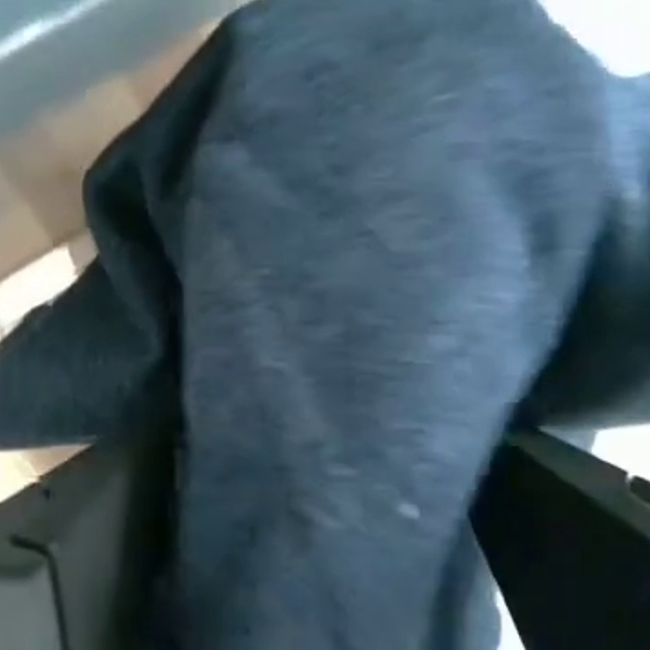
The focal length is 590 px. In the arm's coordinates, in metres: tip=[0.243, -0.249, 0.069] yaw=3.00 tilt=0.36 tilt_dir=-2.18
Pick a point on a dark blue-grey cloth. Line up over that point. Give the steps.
Dark blue-grey cloth: pixel (405, 341)
Spot straight below the gripper: (321, 424)
Error right in the picture ≈ 0.002 m
Error up in the picture ≈ 0.017 m
Picture right, in the arm's axes = (cos(yaw), sin(yaw)) = (cos(3.00), sin(3.00)) = (-0.990, 0.141)
Picture up, in the arm's axes = (-sin(yaw), cos(yaw)) = (-0.141, -0.990)
Move = error right · picture right + error up · picture up = 0.002 · (-0.990, 0.141) + 0.017 · (-0.141, -0.990) = (-0.004, -0.017) m
Target = tip + move = (0.243, -0.249) + (-0.004, -0.017) = (0.239, -0.266) m
Distance to move = √((-0.004)² + (-0.017)²) = 0.017 m
Lined up before moving (within 0.02 m)? 0.017 < 0.02, so yes
